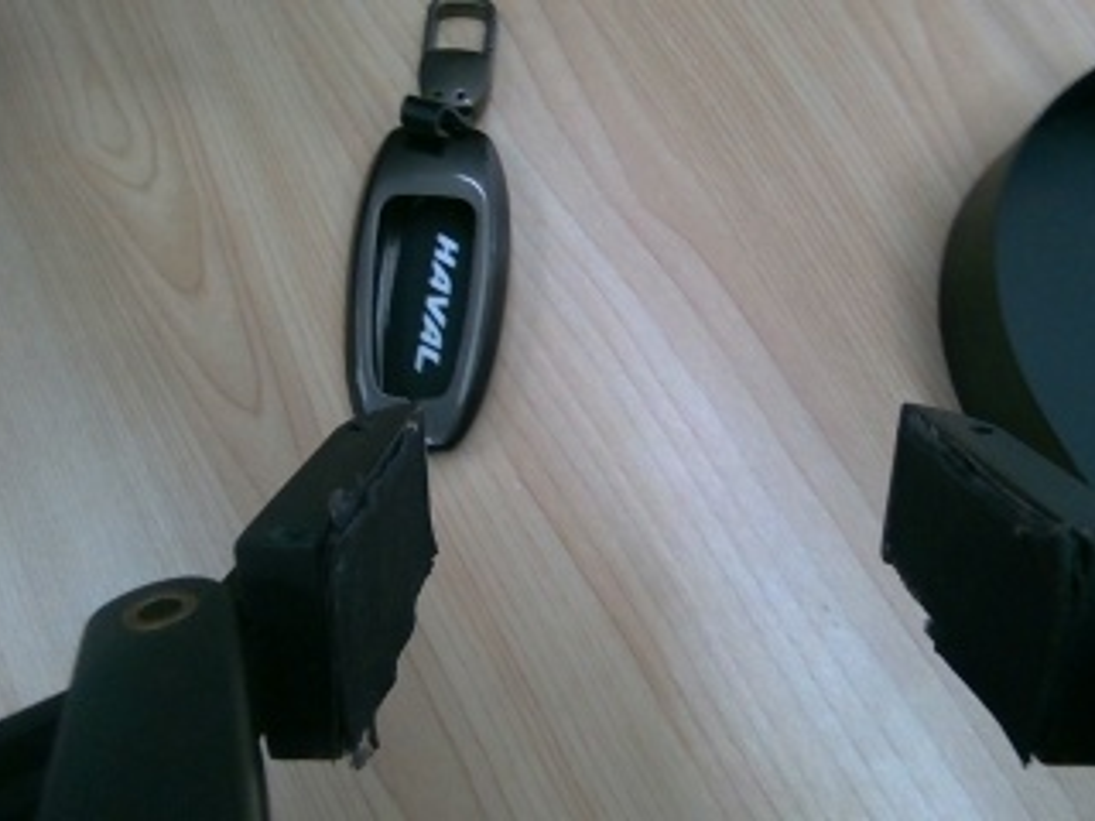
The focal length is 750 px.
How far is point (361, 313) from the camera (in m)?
0.190
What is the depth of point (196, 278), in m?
0.206
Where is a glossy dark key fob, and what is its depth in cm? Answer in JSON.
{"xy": [432, 241], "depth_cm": 19.2}
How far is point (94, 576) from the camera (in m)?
0.186
